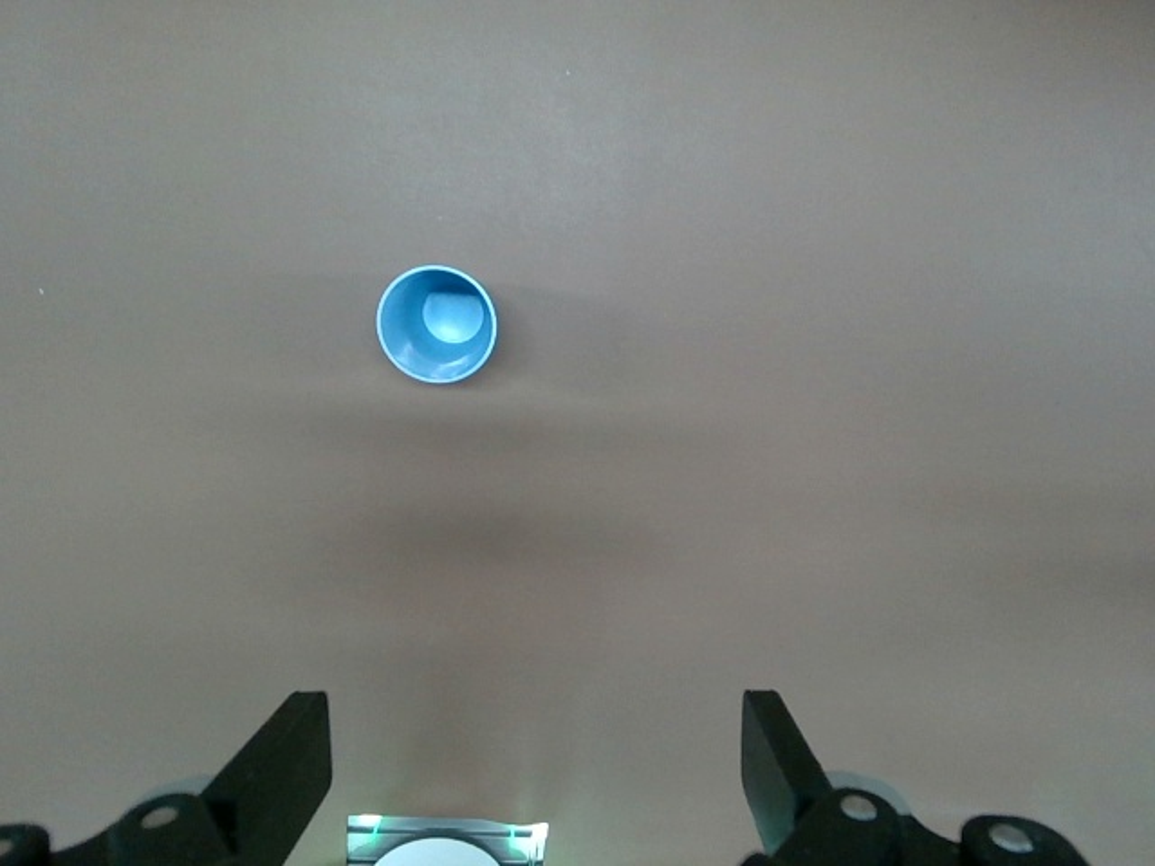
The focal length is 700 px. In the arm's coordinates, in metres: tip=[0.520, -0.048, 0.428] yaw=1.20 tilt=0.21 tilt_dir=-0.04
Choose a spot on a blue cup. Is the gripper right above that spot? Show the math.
Blue cup: pixel (435, 314)
Spot straight below the gripper: (533, 370)
Gap right in the picture ~ -0.078 m
Gap up in the picture ~ 0.048 m
Picture right, in the arm's axes = (cos(yaw), sin(yaw)) = (cos(1.20), sin(1.20)) = (0.362, 0.932)
Picture up, in the arm's axes = (-sin(yaw), cos(yaw)) = (-0.932, 0.362)
Move = gap right * picture right + gap up * picture up = -0.078 * (0.362, 0.932) + 0.048 * (-0.932, 0.362) = (-0.073, -0.055) m
Goal = tip + move = (0.520, -0.048) + (-0.073, -0.055) = (0.447, -0.103) m
Distance to move = sqrt((-0.073)**2 + (-0.055)**2) = 0.091 m
Lined up (within 0.02 m)? 0.091 >= 0.02, so no
